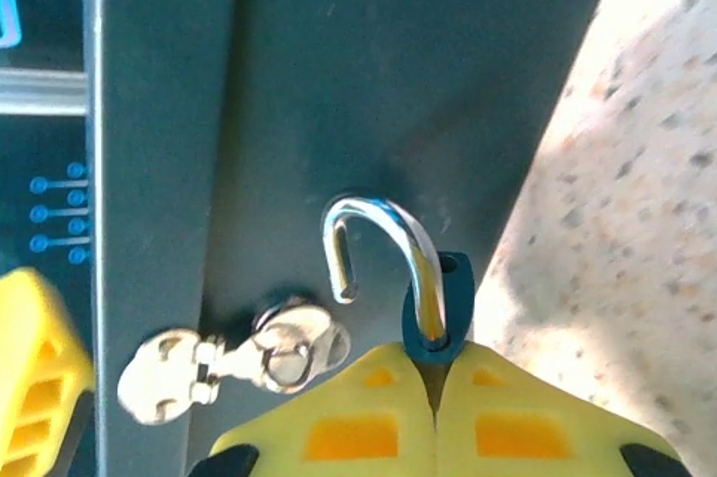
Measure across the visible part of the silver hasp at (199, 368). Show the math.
Actual size ≈ 3.9 cm
Edge pixels: (118, 388), (347, 333)
Apparent size = √((347 - 118)² + (388 - 333)²) = 236 px
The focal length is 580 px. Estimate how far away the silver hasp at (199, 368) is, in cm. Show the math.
Distance = focal length · actual size / apparent size = 580 · 3.9 / 236 = 9.6 cm
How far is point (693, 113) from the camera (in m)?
0.08
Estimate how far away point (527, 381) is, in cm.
7.9
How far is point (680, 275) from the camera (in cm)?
8.5
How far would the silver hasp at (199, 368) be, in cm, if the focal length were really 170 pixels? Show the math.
Distance = focal length · actual size / apparent size = 170 · 3.9 / 236 = 2.8 cm
